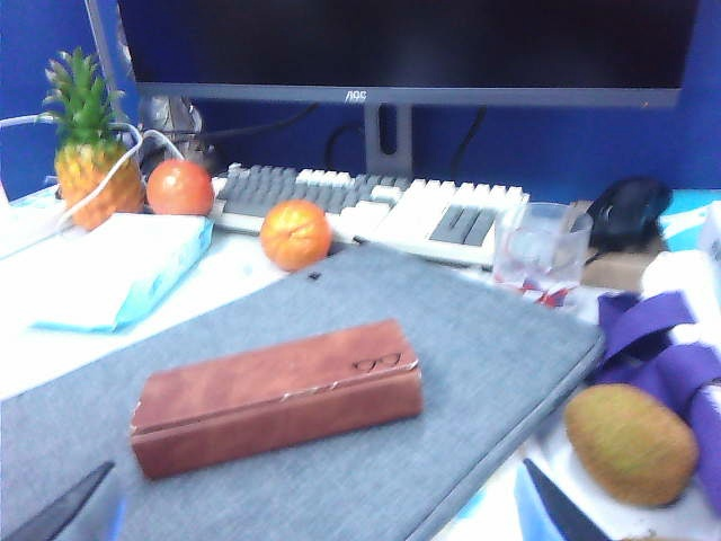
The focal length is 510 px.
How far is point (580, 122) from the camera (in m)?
0.599
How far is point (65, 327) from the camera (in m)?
0.468
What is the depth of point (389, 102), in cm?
54.7
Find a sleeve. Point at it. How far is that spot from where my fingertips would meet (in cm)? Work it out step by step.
Where the fingertips would meet: pixel (319, 468), depth ≈ 9.6 cm
Sleeve: pixel (473, 371), depth ≈ 34.2 cm
Ahead = object depth - fingertip depth = 34.2 - 9.6 = 24.6 cm
Right of the fingertips ≈ 8.0 cm
Down from the fingertips ≈ 3.1 cm
Distance = √(ahead² + right² + down²) = √(24.6² + 8.0² + 3.1²) = 26.1 cm
